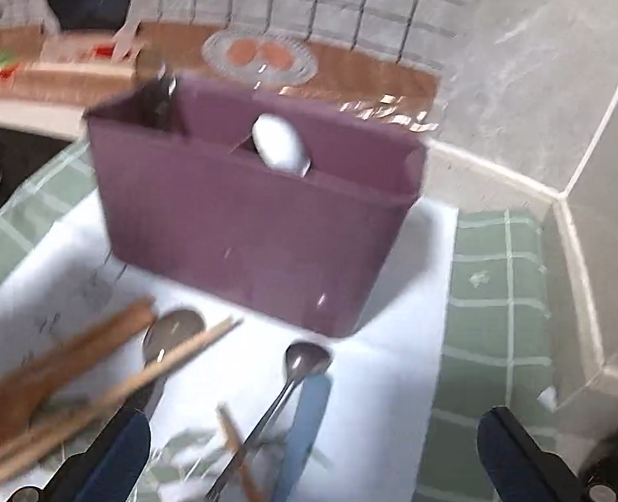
Operator: The dark utensil seen at (x=160, y=103) to the purple divided utensil holder seen at (x=251, y=217), how far?
(A) 11.7 cm
(B) 7.1 cm
(C) 32.1 cm
(D) 19.4 cm
Robot: (A)
Operator: From this vantage point, how far off is the white spoon seen at (x=279, y=143)?
(A) 22.1 cm
(B) 43.5 cm
Robot: (A)
Operator: How far off is the wooden spoon seen at (x=9, y=407) from whoever took this picture?
(A) 25.3 cm
(B) 16.5 cm
(C) 38.6 cm
(D) 59.1 cm
Robot: (B)
